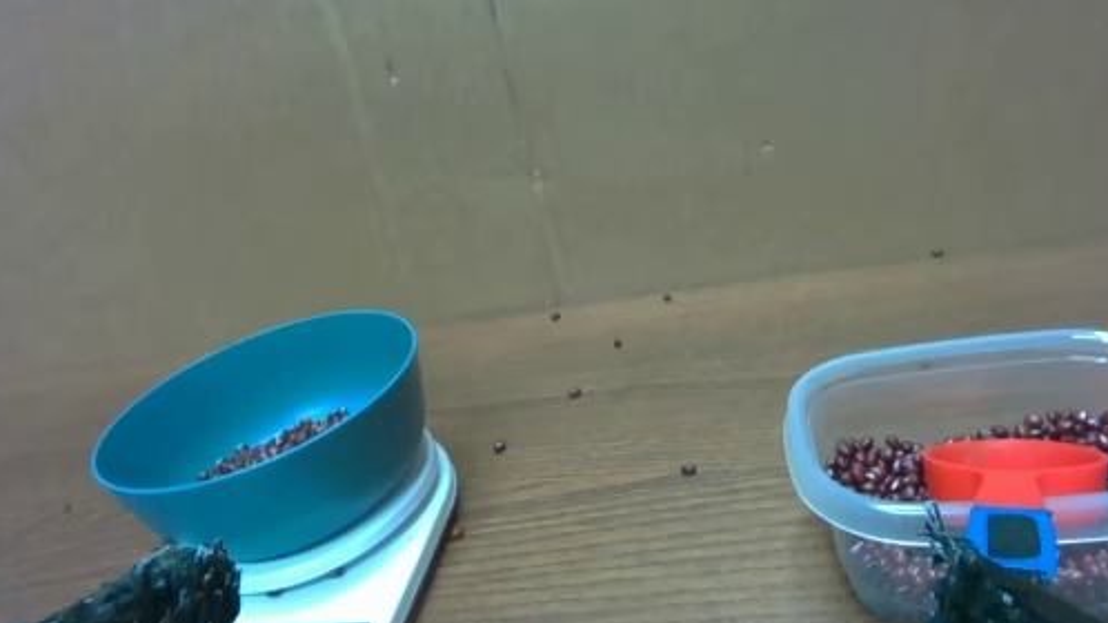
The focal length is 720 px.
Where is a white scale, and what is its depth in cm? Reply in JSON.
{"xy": [325, 597], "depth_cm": 34.1}
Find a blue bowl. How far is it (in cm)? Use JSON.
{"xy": [332, 361], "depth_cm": 45.4}
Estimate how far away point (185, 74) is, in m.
0.619
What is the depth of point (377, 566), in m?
0.352
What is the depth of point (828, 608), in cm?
30.3
